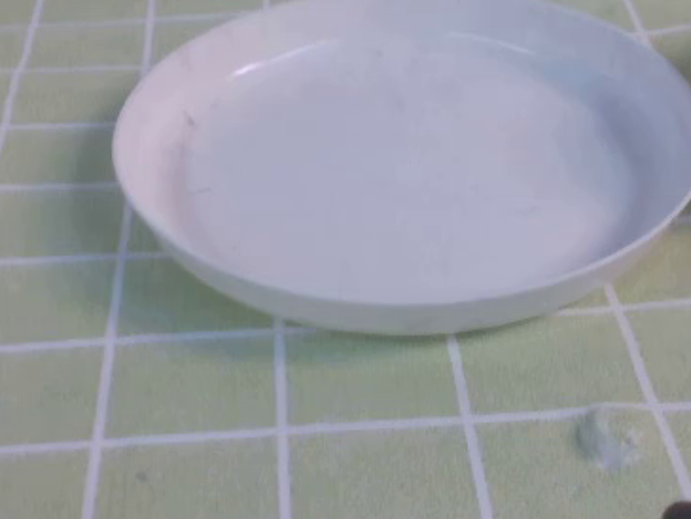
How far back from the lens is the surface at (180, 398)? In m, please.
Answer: ~0.305 metres.
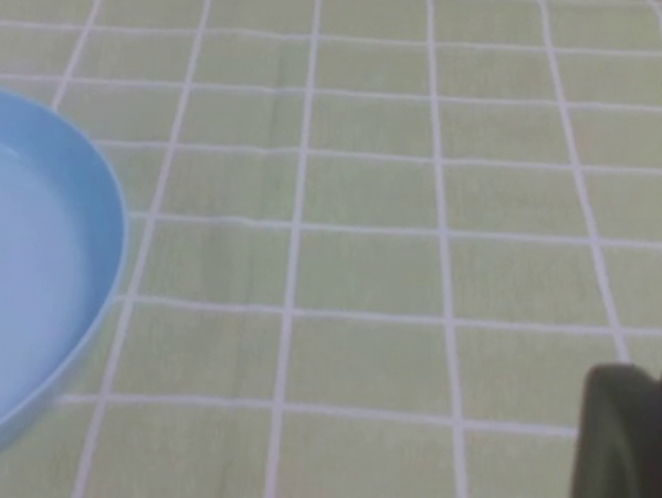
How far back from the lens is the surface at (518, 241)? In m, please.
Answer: ~0.350 metres.
